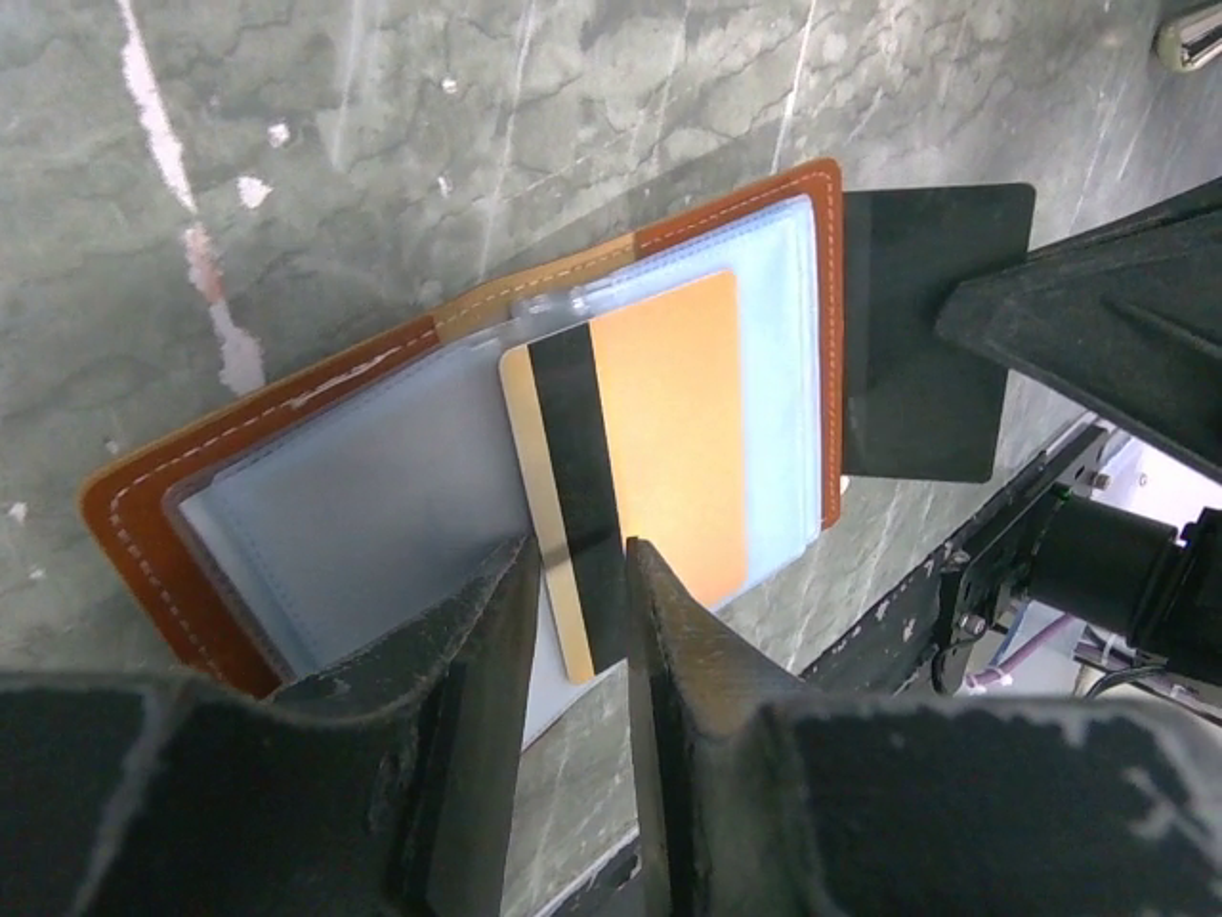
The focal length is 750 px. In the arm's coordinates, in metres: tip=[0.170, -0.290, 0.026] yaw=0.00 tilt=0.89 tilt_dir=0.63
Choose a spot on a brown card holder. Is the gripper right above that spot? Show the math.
Brown card holder: pixel (125, 497)
Spot straight below the gripper: (587, 543)
Error right in the image ≈ -0.075 m
Error up in the image ≈ 0.032 m
Image right, in the arm's axes = (cos(yaw), sin(yaw)) = (cos(0.00), sin(0.00)) = (1.000, 0.000)
Image up, in the arm's axes = (-sin(yaw), cos(yaw)) = (0.000, 1.000)
Move = error right × image right + error up × image up = -0.075 × (1.000, 0.000) + 0.032 × (0.000, 1.000) = (-0.075, 0.032) m
Goal = tip + move = (0.170, -0.290) + (-0.075, 0.032) = (0.095, -0.258) m
Distance to move = √((-0.075)² + 0.032²) = 0.082 m
Lined up (within 0.02 m)? 0.082 ≥ 0.02, so no
